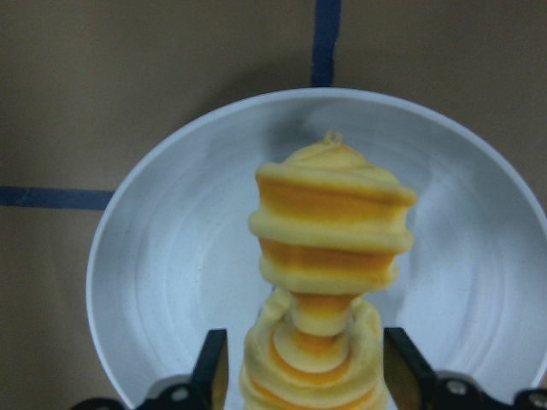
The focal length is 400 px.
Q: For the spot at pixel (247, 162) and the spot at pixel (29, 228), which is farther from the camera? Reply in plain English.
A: Of the spot at pixel (247, 162) and the spot at pixel (29, 228), the one sitting further away is the spot at pixel (29, 228).
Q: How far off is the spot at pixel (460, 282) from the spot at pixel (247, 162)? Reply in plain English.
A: The direct distance between the spot at pixel (247, 162) and the spot at pixel (460, 282) works out to 0.113 metres.
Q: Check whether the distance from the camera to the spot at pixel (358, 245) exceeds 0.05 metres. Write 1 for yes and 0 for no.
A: 1
